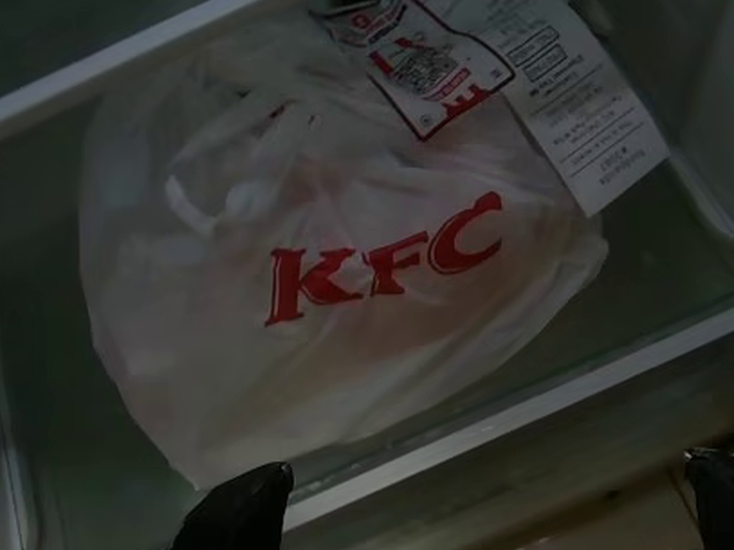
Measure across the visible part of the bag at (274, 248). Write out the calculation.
Real span ≈ 21.5 cm
Edge pixels: (95, 338), (517, 127)
Span in the image = √((517 - 95)² + (338 - 127)²) = 472 px
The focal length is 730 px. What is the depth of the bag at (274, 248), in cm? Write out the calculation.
Depth = focal length · real span / span in the image = 730 · 21.5 / 472 = 33.3 cm
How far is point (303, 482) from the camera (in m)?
0.380
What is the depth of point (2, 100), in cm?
22.3
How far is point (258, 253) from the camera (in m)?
0.308
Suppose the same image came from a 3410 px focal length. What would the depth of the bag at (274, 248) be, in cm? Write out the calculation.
Depth = focal length · real span / span in the image = 3410 · 21.5 / 472 = 155.3 cm
